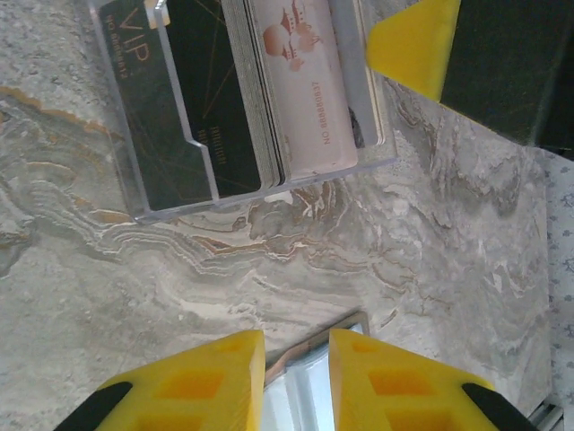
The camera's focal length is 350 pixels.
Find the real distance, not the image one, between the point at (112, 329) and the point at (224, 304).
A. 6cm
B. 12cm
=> A.
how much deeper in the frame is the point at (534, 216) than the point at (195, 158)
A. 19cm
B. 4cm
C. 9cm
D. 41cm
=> D.
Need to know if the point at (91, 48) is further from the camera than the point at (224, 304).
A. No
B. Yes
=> A.
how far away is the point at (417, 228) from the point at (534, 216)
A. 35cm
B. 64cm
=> A.
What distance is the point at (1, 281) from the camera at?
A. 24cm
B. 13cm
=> B.
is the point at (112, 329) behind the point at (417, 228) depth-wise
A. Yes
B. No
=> B.
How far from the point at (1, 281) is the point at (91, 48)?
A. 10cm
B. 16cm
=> A.
